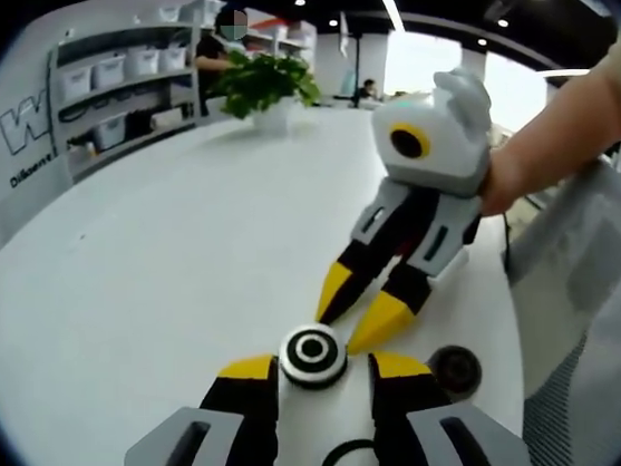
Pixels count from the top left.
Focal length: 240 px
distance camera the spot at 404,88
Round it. 411 cm from the camera.
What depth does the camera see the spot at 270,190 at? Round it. I'd say 36 cm.
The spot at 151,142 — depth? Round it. About 194 cm from the camera.
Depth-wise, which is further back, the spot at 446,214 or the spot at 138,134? Probably the spot at 138,134.
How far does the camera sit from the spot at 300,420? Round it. Around 11 cm.
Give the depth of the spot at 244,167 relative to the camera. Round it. It's about 45 cm away.
